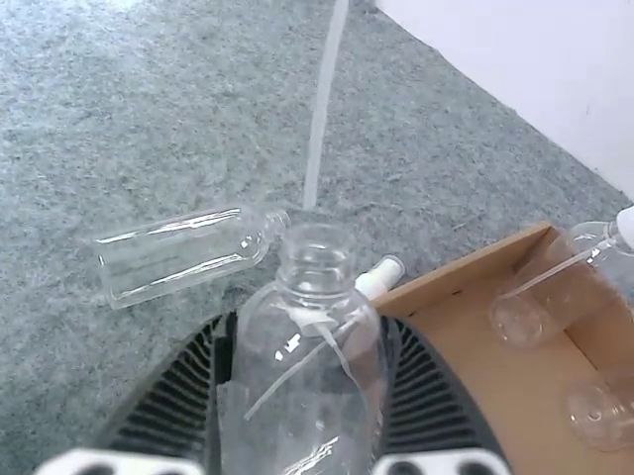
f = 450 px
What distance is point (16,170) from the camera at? 11.1 in
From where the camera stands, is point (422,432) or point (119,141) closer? Point (422,432)
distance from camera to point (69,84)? 12.9 in
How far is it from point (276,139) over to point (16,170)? 6.9 in
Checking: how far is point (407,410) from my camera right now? 3.6 in
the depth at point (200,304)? 10.4 in
